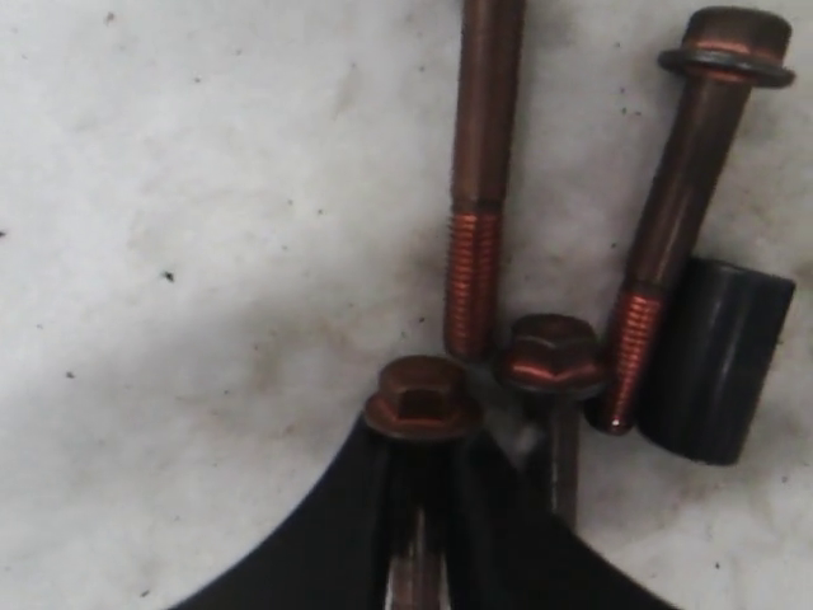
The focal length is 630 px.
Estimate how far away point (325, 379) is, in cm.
11.6
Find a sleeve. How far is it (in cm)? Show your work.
Location: (719, 362)
Endpoints: (679, 454), (740, 267)
Size in the image = sqrt((740 - 679)**2 + (454 - 267)**2) = 197 px
True size ~ 3.3 cm
Depth = focal length * true size / size in the image = 630 * 3.3 / 197 = 10.6 cm
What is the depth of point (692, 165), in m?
0.101
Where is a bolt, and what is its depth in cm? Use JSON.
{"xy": [421, 397], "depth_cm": 10.3}
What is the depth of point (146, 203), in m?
0.108
